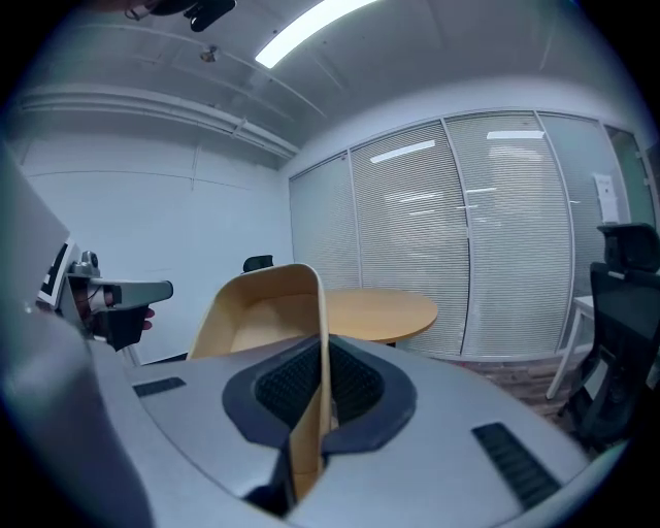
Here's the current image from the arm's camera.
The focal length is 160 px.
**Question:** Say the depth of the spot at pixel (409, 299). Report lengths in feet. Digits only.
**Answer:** 3

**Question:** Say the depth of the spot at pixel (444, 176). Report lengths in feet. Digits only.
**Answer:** 4

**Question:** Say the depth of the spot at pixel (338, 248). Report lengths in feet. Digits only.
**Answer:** 6

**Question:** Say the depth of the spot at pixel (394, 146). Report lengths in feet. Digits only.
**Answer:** 4

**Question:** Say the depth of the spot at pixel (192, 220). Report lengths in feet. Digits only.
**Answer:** 5

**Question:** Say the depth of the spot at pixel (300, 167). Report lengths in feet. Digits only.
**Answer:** 7

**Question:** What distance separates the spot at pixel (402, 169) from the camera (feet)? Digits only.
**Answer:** 4

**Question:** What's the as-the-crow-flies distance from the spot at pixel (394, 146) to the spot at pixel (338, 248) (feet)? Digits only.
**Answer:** 4

